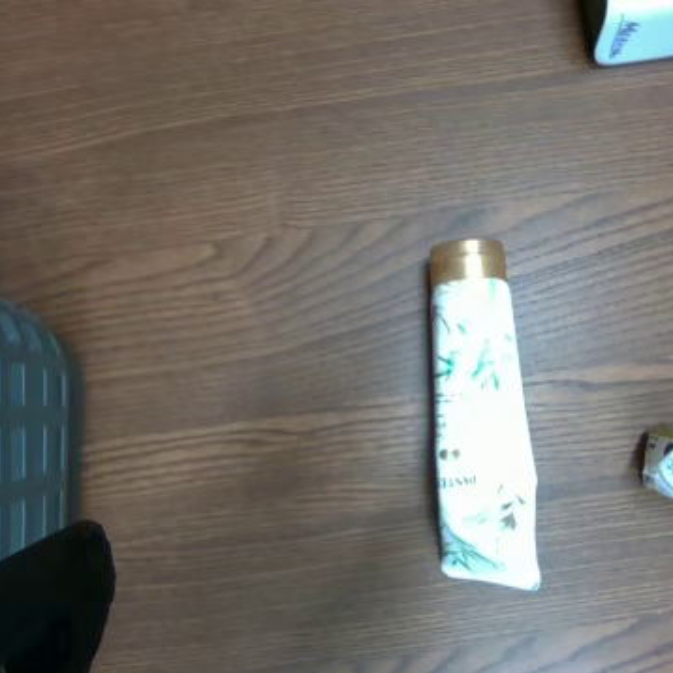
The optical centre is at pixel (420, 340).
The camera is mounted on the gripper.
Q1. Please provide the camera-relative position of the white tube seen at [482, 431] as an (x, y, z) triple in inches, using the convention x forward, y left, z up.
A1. 14.0, -1.4, -2.1

